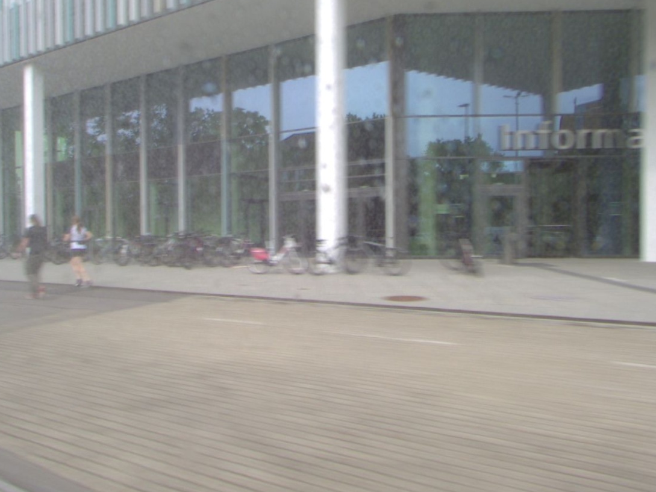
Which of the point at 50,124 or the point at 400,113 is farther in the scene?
the point at 50,124

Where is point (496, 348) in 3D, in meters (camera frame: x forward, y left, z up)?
(6.80, -1.86, -1.11)

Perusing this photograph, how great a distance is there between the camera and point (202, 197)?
215ft

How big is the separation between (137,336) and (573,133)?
54.9 feet

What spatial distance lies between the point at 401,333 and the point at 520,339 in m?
1.43

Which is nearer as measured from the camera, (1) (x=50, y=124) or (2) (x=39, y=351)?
(2) (x=39, y=351)

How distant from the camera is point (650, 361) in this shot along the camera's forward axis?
6272 mm

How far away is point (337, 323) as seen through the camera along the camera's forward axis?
8.47m

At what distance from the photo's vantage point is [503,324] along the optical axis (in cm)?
830

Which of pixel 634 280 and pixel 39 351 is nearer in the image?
pixel 39 351

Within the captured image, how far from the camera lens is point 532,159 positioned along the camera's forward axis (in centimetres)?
2009

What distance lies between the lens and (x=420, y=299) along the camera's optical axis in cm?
1103

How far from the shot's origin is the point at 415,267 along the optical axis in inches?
675

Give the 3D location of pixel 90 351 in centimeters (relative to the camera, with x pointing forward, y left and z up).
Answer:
(692, 287, -122)

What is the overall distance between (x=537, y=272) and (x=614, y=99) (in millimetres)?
9169

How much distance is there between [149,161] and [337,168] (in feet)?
42.7

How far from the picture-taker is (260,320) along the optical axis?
8.75 metres

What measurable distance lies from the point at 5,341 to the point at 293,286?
6.64 meters

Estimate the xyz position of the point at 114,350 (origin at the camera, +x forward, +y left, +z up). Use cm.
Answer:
(698, 259, -121)

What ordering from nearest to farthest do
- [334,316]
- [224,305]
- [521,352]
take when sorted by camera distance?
[521,352]
[334,316]
[224,305]

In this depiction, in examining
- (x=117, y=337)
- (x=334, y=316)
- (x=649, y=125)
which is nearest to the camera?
(x=117, y=337)

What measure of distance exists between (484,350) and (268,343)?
252 centimetres

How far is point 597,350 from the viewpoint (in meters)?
6.73
